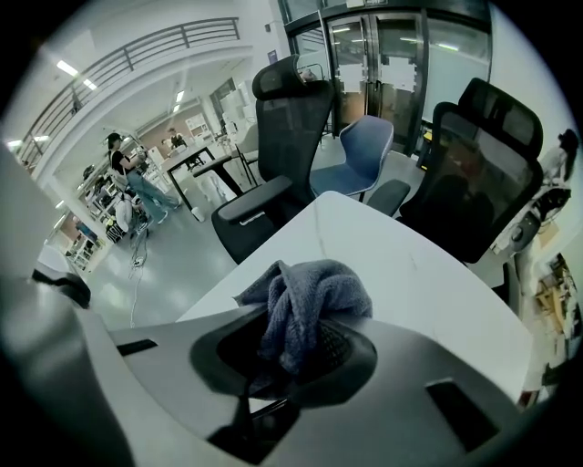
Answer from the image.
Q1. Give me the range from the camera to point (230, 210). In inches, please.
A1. 14.1 in

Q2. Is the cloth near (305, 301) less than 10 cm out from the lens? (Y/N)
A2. Y

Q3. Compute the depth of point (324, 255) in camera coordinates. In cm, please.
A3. 22.3 cm

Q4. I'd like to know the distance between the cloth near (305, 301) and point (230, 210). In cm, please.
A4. 34.8 cm

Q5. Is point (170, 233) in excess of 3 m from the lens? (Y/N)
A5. N

